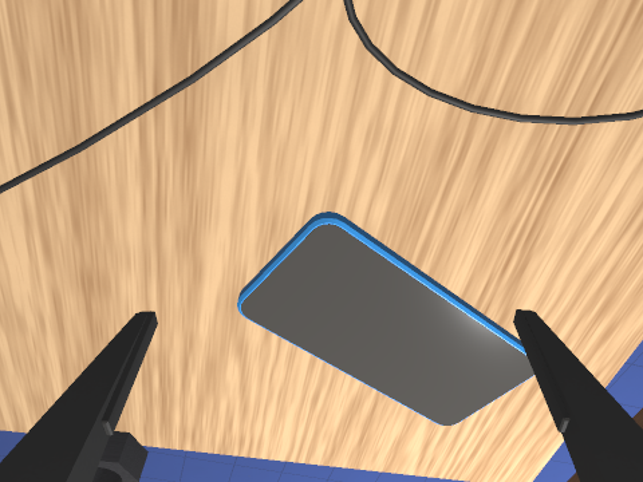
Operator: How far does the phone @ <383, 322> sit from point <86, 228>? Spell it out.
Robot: six inches
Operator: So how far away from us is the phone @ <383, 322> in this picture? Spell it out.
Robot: ten inches
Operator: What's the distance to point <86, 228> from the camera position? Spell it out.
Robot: nine inches
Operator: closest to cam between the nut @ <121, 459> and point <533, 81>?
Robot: point <533, 81>
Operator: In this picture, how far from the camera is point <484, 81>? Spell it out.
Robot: eight inches
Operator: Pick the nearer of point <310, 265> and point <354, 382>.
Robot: point <310, 265>
